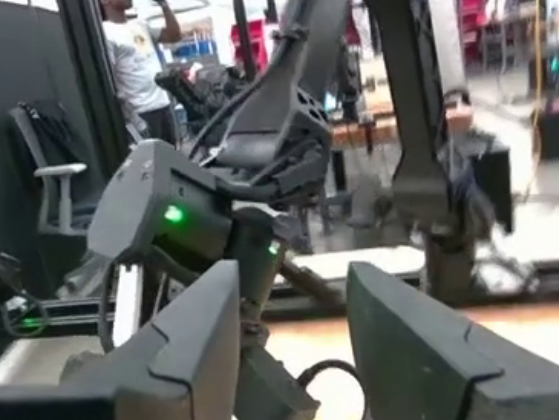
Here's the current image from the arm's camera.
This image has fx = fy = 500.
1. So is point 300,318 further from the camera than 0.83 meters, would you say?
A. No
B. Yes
A
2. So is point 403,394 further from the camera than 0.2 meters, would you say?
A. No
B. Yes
A
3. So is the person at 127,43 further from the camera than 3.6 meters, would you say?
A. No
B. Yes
A
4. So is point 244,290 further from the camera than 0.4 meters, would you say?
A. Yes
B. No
B
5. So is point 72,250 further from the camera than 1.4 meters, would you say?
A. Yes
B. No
A
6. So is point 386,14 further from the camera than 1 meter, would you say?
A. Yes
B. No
B
